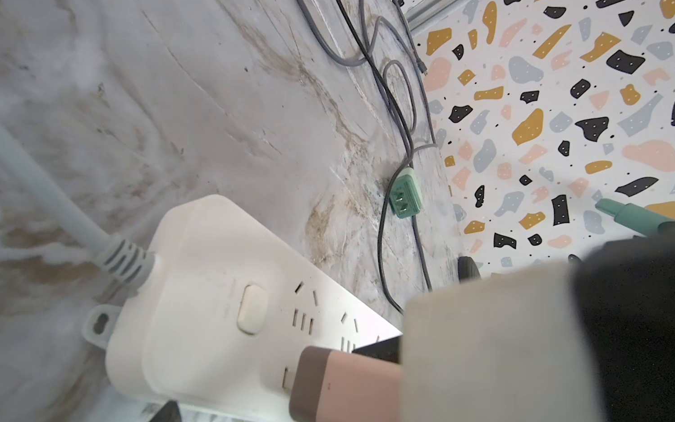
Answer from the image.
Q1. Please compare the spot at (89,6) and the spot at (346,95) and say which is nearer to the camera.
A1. spot at (89,6)

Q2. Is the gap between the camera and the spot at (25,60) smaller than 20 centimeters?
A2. Yes.

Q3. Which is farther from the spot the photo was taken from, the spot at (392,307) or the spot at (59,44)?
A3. spot at (392,307)

